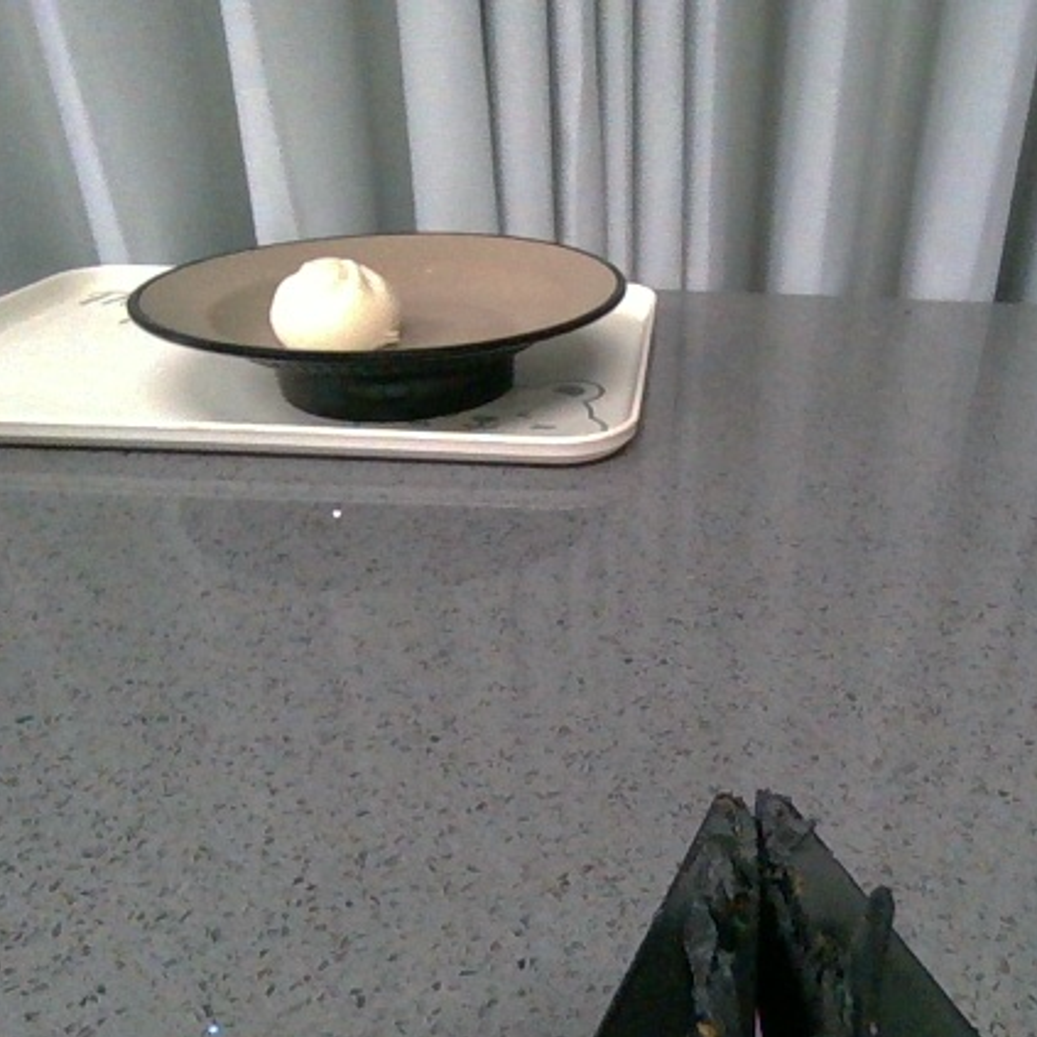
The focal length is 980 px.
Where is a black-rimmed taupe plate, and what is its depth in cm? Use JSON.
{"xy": [476, 295], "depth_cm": 54.3}
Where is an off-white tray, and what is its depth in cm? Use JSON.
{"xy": [45, 366], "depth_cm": 50.9}
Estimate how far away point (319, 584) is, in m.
0.326
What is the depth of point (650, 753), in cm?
25.4
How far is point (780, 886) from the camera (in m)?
0.082
